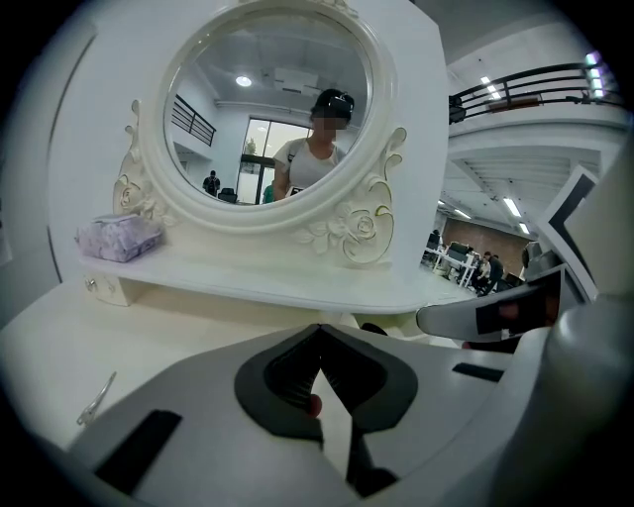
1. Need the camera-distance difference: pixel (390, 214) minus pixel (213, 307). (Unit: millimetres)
52mm.
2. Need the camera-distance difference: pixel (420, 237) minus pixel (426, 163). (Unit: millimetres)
73mm.
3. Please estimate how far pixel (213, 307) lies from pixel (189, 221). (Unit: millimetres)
168mm.
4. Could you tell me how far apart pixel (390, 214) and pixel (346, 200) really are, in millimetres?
102mm.
